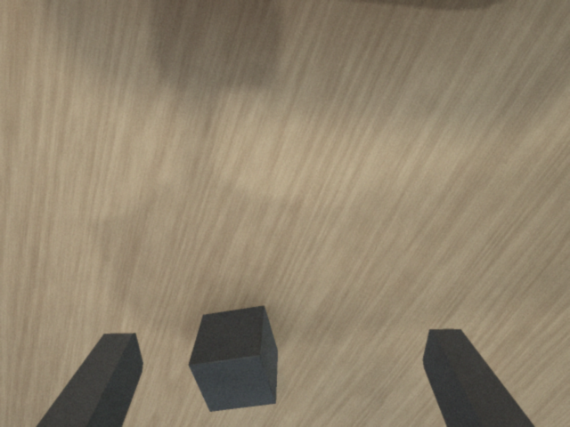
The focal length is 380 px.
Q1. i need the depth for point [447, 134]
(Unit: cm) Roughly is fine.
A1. I'd say 15 centimeters.

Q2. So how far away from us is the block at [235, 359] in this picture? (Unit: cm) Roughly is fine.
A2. Looks like 17 centimeters.

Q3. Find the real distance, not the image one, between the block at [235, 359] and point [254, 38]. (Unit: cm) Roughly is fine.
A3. They're about 13 centimeters apart.

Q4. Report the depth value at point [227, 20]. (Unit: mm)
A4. 134 millimeters, roughly.

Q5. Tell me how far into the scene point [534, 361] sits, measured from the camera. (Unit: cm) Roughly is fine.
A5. Estimated at 21 centimeters.

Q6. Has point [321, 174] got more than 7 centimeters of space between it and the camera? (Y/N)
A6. Y

